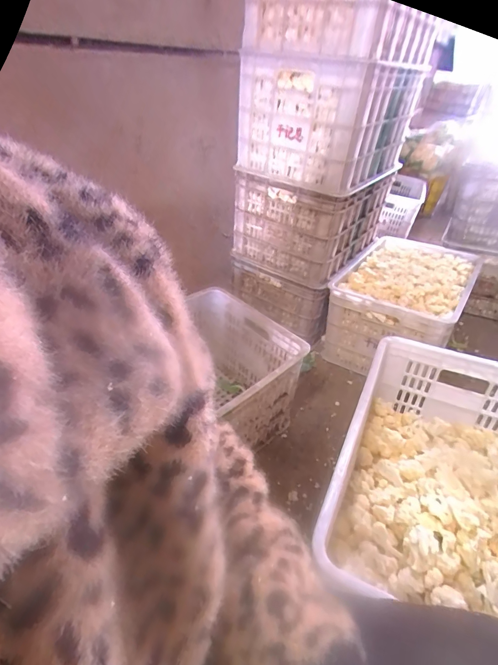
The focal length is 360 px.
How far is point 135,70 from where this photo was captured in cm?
84.6

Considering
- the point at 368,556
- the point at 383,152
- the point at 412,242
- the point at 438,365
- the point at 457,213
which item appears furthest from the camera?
the point at 412,242

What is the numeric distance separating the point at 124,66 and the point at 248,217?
0.494m

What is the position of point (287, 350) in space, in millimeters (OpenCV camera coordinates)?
(97, 45, 900)

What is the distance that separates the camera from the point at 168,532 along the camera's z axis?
0.568 ft

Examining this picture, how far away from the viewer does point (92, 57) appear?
2.481 ft

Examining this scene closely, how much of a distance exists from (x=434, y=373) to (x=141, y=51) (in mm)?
998

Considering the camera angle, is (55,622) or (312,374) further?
(312,374)

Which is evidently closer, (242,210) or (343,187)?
(343,187)

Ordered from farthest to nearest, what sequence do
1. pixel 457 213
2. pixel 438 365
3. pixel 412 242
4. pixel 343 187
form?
pixel 412 242 → pixel 457 213 → pixel 343 187 → pixel 438 365

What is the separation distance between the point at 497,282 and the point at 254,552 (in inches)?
57.62

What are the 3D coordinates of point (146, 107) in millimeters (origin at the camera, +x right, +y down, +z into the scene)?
(-263, -574, 916)

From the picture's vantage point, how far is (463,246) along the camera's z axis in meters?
1.268

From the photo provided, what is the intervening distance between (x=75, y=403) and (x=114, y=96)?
37.53 inches

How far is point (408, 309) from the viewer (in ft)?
3.202

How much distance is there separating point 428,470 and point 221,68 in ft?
3.800

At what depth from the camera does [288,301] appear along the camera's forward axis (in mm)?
1206

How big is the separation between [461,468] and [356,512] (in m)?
0.211

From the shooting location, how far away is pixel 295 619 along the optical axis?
207 mm

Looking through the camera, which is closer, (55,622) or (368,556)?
(55,622)

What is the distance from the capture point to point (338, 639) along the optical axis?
7.93 inches

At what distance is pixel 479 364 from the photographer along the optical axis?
73.2 centimetres

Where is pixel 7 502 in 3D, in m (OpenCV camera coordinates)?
(-0.061, 0.042, 0.090)
